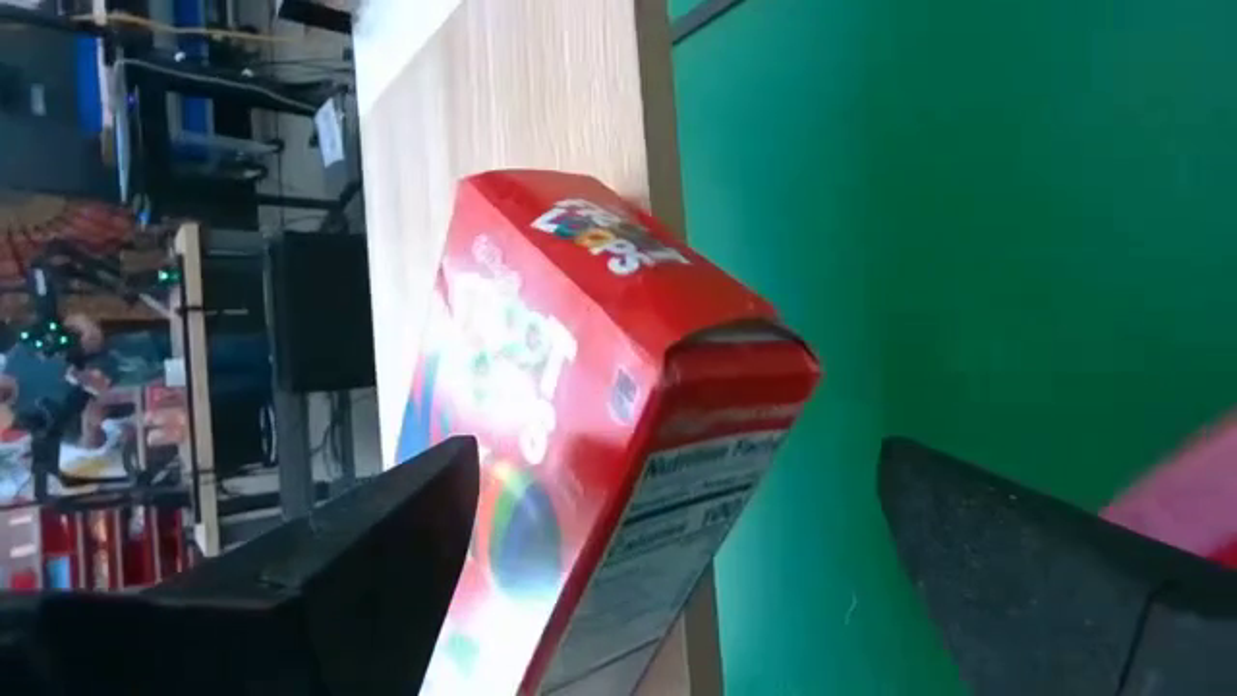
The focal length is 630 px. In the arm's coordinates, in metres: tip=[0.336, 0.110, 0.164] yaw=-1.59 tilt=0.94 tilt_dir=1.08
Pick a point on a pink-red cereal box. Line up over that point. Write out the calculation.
Pink-red cereal box: pixel (578, 445)
Going straight down, the gripper lands at: (681, 463)
Gap right in the picture ≈ -0.006 m
Gap up in the picture ≈ 0.004 m
Picture right, in the arm's axes = (cos(yaw), sin(yaw)) = (cos(-1.59), sin(-1.59)) = (-0.019, -1.000)
Picture up, in the arm's axes = (-sin(yaw), cos(yaw)) = (1.000, -0.019)
Move = gap right × picture right + gap up × picture up = -0.006 × (-0.019, -1.000) + 0.004 × (1.000, -0.019) = (0.004, 0.006) m
Goal = tip + move = (0.336, 0.110) + (0.004, 0.006) = (0.340, 0.116) m
Distance to move = √(0.004² + 0.006²) = 0.007 m
Lined up before the move (within 0.02 m)? 0.007 < 0.02, so yes
